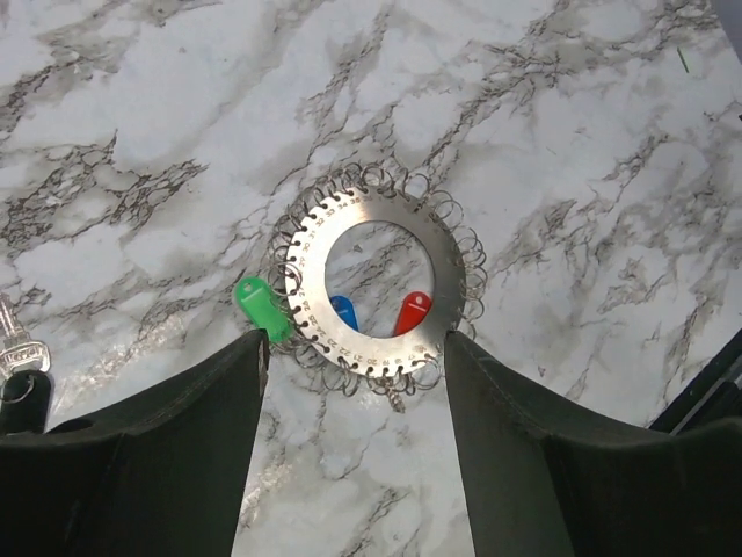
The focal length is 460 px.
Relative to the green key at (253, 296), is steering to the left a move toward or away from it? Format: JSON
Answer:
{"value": "toward"}
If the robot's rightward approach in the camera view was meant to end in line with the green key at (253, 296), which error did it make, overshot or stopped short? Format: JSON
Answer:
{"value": "overshot"}
